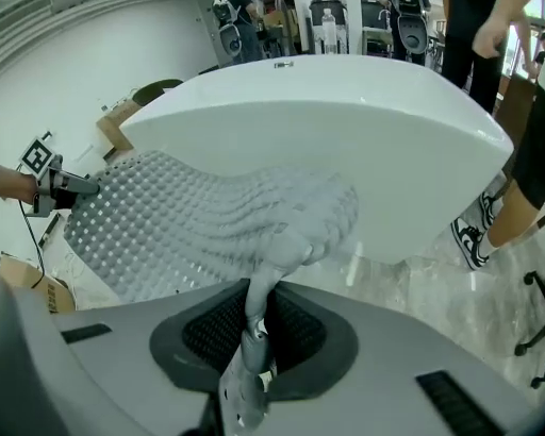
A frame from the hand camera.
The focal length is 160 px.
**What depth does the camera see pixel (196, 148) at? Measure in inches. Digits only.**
18.3

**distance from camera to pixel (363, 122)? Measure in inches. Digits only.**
9.2

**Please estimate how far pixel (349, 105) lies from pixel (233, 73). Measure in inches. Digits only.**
36.1

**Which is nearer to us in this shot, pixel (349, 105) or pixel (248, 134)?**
pixel (349, 105)

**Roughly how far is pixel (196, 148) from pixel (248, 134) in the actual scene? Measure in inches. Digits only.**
9.0

